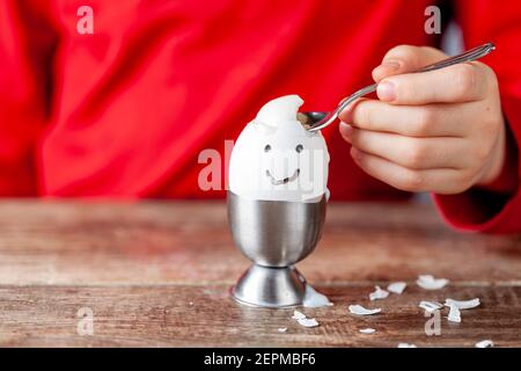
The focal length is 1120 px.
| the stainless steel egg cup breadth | 5.6 centimetres |
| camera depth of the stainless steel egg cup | 59.0 centimetres |
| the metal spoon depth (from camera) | 60.7 centimetres |
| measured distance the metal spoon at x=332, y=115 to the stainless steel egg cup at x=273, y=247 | 7.9 centimetres |
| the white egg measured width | 5.0 centimetres |
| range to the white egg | 57.2 centimetres |
